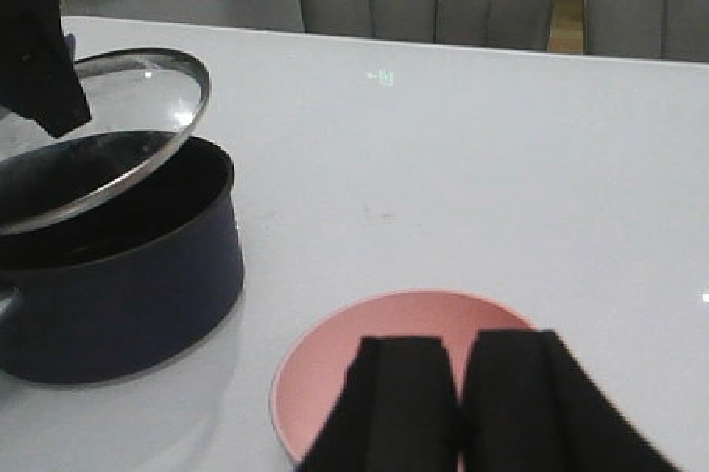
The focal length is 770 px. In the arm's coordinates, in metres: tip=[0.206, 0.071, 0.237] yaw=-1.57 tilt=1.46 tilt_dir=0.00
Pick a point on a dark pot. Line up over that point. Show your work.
Dark pot: pixel (94, 296)
Going straight down, the gripper lands at: (461, 391)
Gap right in the image ≈ -0.199 m
Gap up in the image ≈ 0.246 m
Image right, in the arm's axes = (cos(yaw), sin(yaw)) = (cos(-1.57), sin(-1.57)) = (0.001, -1.000)
Image up, in the arm's axes = (-sin(yaw), cos(yaw)) = (1.000, 0.001)
Move = gap right × image right + gap up × image up = -0.199 × (0.001, -1.000) + 0.246 × (1.000, 0.001) = (0.246, 0.199) m
Target = tip + move = (0.206, 0.071) + (0.246, 0.199) = (0.452, 0.270) m
Length of the move = √(0.246² + 0.199²) = 0.316 m
Lined up already (within 0.02 m)? 0.316 ≥ 0.02, so no
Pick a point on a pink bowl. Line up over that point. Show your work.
Pink bowl: pixel (309, 382)
Going straight down, the gripper lands at: (461, 391)
Gap right in the image ≈ -0.081 m
Gap up in the image ≈ 0.199 m
Image right, in the arm's axes = (cos(yaw), sin(yaw)) = (cos(-1.57), sin(-1.57)) = (0.001, -1.000)
Image up, in the arm's axes = (-sin(yaw), cos(yaw)) = (1.000, 0.001)
Move = gap right × image right + gap up × image up = -0.081 × (0.001, -1.000) + 0.199 × (1.000, 0.001) = (0.199, 0.081) m
Target = tip + move = (0.206, 0.071) + (0.199, 0.081) = (0.405, 0.152) m
Length of the move = √(0.199² + 0.081²) = 0.215 m
Lined up already (within 0.02 m)? 0.215 ≥ 0.02, so no
